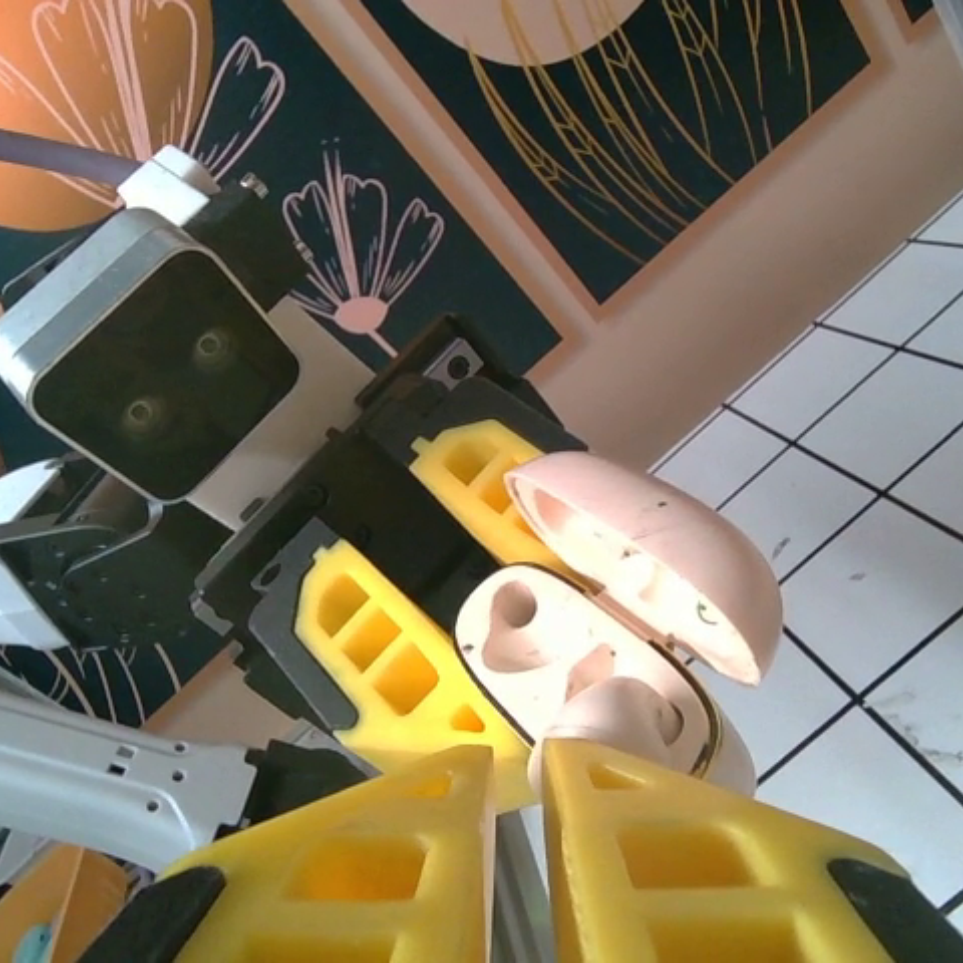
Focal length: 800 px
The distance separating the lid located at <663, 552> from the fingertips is 1.4 inches.
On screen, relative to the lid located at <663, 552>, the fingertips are lower.
